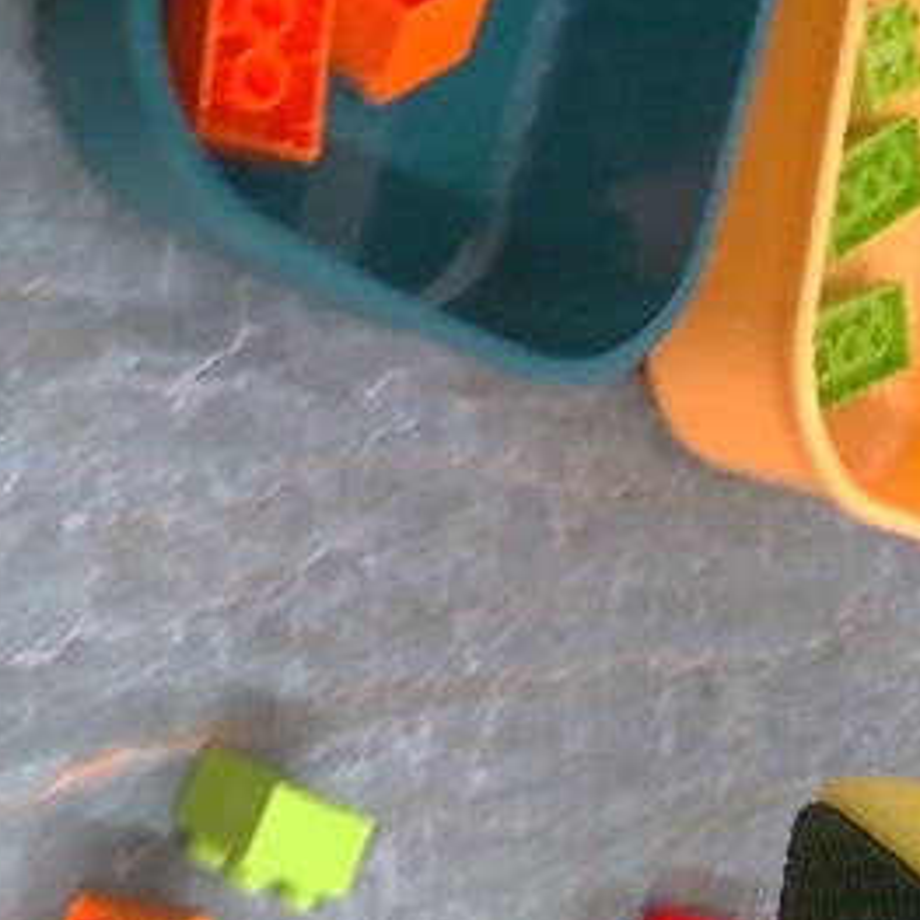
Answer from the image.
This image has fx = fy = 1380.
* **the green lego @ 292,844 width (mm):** 25
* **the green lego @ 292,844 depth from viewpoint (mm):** 306
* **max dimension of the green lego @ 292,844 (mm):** 43
